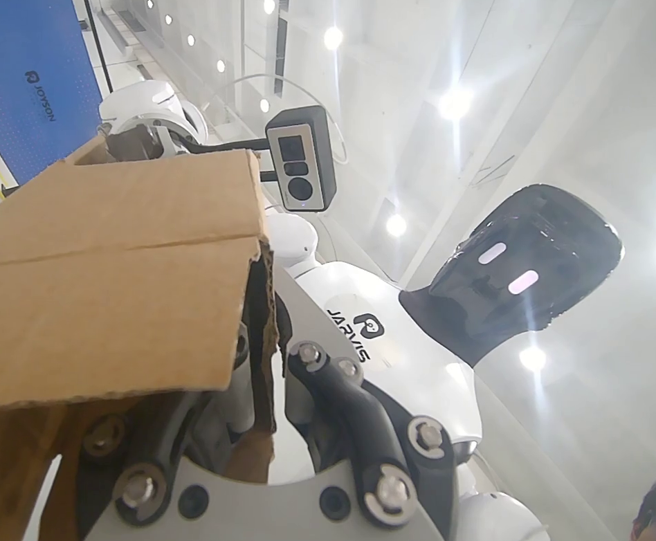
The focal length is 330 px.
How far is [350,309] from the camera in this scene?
0.39m

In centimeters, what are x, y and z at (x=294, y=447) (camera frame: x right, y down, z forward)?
(-3.4, 18.3, 33.7)

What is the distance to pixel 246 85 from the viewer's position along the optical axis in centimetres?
579.9

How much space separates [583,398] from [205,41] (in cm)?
757.6

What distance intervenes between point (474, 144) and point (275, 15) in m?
3.43

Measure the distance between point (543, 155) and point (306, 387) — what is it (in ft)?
13.05

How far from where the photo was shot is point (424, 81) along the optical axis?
153.91 inches

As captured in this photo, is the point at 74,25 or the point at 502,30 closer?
the point at 74,25

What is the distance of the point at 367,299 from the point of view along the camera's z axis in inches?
16.33

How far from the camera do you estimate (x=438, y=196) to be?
14.501ft

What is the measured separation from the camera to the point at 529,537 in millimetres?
339

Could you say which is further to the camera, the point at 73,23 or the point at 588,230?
the point at 73,23

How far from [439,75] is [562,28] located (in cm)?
120.8

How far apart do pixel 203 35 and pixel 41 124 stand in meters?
4.89

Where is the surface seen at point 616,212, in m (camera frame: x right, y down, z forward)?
(2.278, -0.458, 2.892)

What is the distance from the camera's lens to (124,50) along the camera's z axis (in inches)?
226.19

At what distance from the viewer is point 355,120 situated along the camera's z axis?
4.69 m

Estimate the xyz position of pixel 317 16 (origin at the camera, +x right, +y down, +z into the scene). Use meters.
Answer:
(-0.118, -3.411, 4.347)

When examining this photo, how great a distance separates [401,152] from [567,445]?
368.8 centimetres

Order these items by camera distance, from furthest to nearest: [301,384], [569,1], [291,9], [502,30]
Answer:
1. [291,9]
2. [502,30]
3. [569,1]
4. [301,384]

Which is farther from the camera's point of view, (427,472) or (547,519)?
(547,519)

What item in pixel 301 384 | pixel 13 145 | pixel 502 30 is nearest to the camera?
pixel 301 384

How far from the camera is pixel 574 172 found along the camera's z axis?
3.10 metres
